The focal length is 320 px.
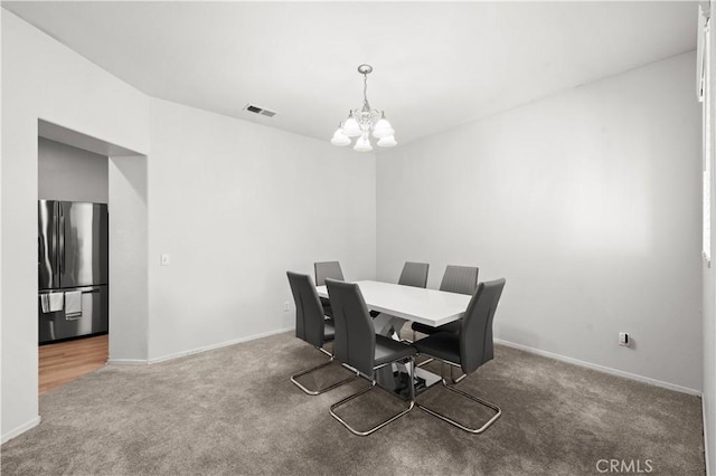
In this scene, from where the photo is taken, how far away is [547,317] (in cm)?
353

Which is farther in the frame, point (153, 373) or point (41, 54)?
point (153, 373)

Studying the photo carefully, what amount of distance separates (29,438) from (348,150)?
4.74m

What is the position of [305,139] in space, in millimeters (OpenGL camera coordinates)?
(-785, 1494, -4812)

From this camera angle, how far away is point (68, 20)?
2.22 m

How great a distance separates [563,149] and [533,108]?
23.8 inches

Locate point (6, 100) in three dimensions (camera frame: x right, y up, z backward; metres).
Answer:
(-2.33, 0.91, -2.11)

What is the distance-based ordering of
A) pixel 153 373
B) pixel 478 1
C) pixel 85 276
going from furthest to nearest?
pixel 85 276, pixel 153 373, pixel 478 1

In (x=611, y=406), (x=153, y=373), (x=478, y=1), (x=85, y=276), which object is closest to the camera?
(x=478, y=1)

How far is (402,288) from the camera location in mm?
3482

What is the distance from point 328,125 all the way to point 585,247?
132 inches

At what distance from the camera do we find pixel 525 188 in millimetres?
3730

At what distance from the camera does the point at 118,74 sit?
9.70 ft

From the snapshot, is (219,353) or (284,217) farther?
(284,217)

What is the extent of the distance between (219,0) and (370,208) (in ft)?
12.9

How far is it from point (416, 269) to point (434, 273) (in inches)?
38.0

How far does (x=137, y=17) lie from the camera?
219 cm

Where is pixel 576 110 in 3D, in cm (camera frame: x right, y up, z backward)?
(226, 133, -330)

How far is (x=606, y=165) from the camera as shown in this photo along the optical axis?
10.2 feet

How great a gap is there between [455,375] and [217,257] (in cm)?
301

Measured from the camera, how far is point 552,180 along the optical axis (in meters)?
3.50

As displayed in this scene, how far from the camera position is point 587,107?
3221 mm

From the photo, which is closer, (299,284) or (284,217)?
(299,284)
